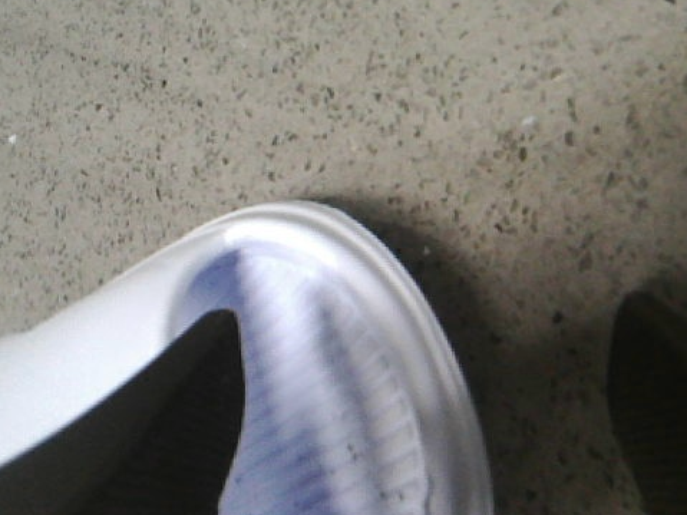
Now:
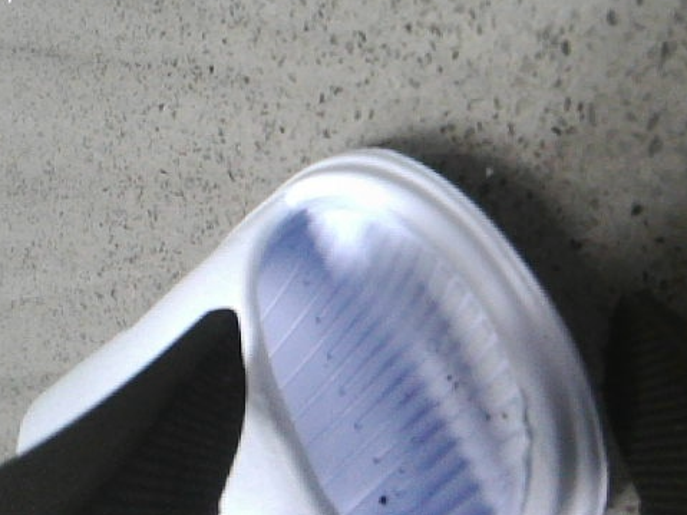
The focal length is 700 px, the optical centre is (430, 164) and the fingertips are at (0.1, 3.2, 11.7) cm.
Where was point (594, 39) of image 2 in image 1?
[550, 153]
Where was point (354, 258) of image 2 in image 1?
[279, 309]
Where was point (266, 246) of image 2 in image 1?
[194, 276]
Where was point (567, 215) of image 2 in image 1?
[492, 309]
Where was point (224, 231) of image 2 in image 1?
[137, 249]
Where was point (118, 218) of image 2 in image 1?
[19, 209]
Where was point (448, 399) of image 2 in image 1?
[343, 469]
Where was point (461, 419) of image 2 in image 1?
[353, 492]
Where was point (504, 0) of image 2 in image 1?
[474, 96]
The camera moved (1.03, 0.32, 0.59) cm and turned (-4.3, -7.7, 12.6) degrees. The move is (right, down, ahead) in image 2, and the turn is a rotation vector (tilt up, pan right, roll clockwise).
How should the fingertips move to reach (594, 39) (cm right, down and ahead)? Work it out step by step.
Same point in image 1: (550, 153)
Lens distortion: small
With the camera's turn undone = (550, 153) rotated by (4.3, 7.7, -12.6) degrees = (638, 62)
Disparity in x = 638 − 594 = 44 px
Pixels from centre = 638 − 430 = 208 px
Depth = (focal length × move right − pixels from centre × move ahead) / disparity = (700 × 1.03 − 208 × 0.59) / 44 = (721 − 122.72) / 44 = 598.28 / 44 = 13.6 cm
Right of the camera = (x − centre x) × depth / focal length = (594 − 430) × 13.6 / 700 = 3.2 cm
Down from the camera = (y − centre y) × depth / focal length = (39 − 164) × 13.6 / 700 = -2.4 cm
Offset = (right, down, depth) − fingertips = (3.2, -2.4, 13.6) − (0.1, 3.2, 11.7) = (3.1, -5.6, 1.9) cm
Between the fingers? no
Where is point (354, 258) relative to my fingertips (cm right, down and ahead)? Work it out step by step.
Same point in image 1: (279, 309)
Lens distortion: small
With the camera's turn undone = (279, 309) rotated by (4.3, 7.7, -12.6) degrees = (404, 272)
Disparity in x = 404 − 354 = 50 px
Pixels from centre = 404 − 430 = -26 px
Depth = (focal length × move right − pixels from centre × move ahead) / disparity = (700 × 1.03 − (-26) × 0.59) / 50 = (721 − (-15.34)) / 50 = 736.34 / 50 = 14.7 cm
Right of the camera = (x − centre x) × depth / focal length = (354 − 430) × 14.7 / 700 = -1.6 cm
Down from the camera = (y − centre y) × depth / focal length = (258 − 164) × 14.7 / 700 = 2.0 cm
Offset = (right, down, depth) − fingertips = (-1.6, 2.0, 14.7) − (0.1, 3.2, 11.7) = (-1.7, -1.2, 3.0) cm
Between the fingers? no
